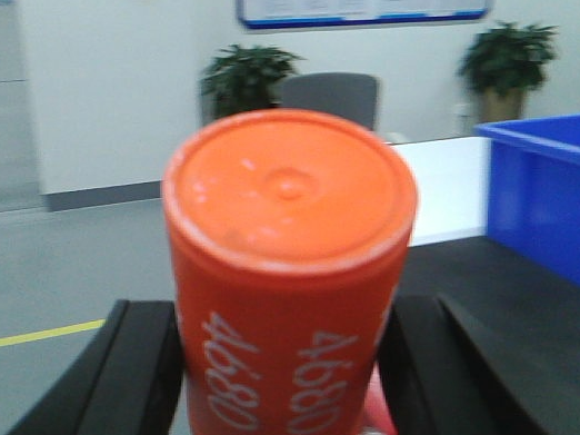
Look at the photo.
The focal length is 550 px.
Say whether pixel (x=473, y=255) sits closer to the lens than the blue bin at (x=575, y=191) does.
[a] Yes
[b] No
b
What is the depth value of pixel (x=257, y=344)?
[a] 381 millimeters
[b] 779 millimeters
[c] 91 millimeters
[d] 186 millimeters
c
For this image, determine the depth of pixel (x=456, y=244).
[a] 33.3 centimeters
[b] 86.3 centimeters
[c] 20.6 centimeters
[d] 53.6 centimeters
b
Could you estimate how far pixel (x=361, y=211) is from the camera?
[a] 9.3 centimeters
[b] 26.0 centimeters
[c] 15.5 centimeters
a
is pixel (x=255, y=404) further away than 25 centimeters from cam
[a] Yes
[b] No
b
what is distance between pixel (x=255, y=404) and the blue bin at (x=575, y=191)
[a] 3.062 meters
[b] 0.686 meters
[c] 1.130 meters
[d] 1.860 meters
b
